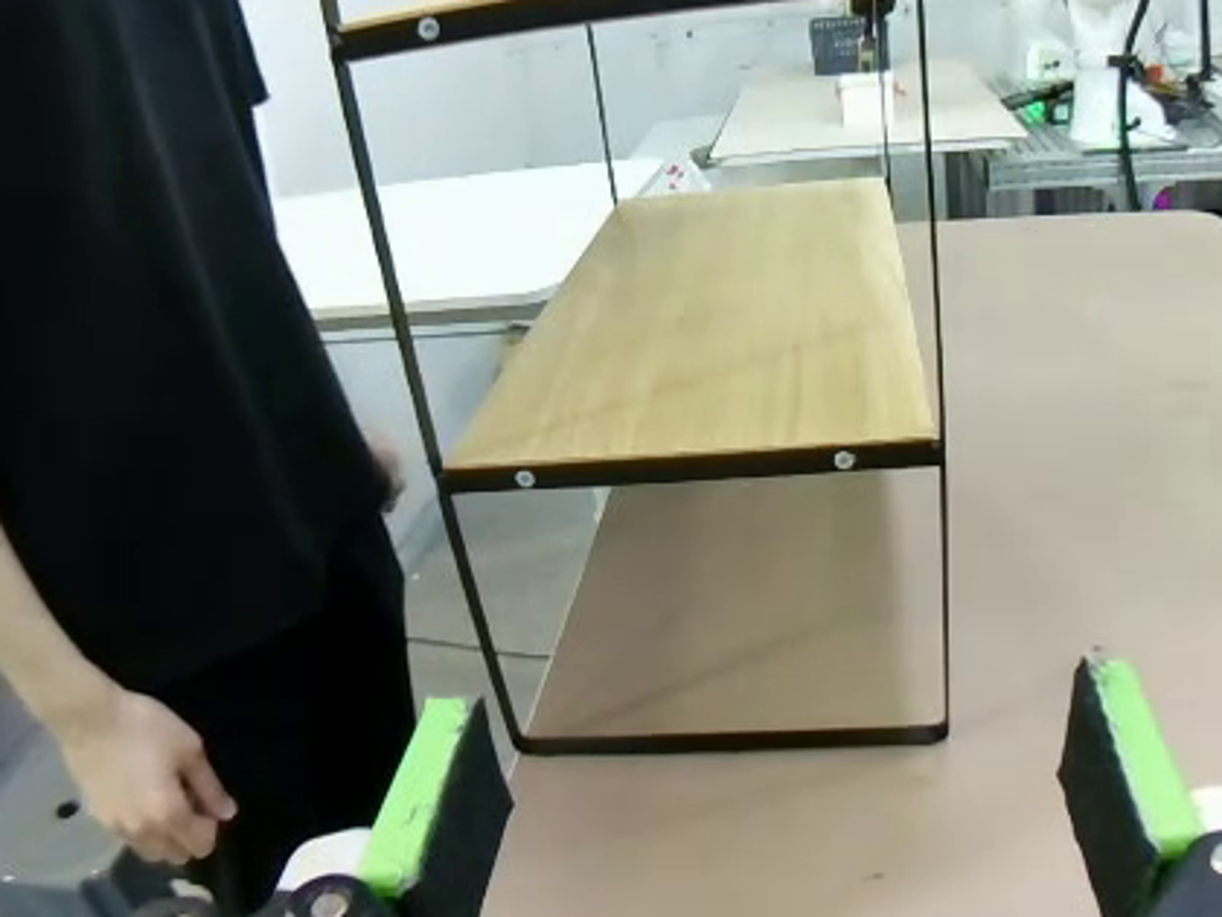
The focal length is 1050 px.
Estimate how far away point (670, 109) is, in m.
3.461
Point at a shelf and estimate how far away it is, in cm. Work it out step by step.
Position in the image: (714, 298)
Edge pixels: (518, 345), (912, 313)
Apparent size = sqrt((912 - 518)^2 + (345 - 313)^2) = 395 px
True size ≈ 19.6 cm
Depth = focal length * true size / apparent size = 1050 * 19.6 / 395 = 52.1 cm
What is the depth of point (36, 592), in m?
0.498
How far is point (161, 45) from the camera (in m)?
0.561
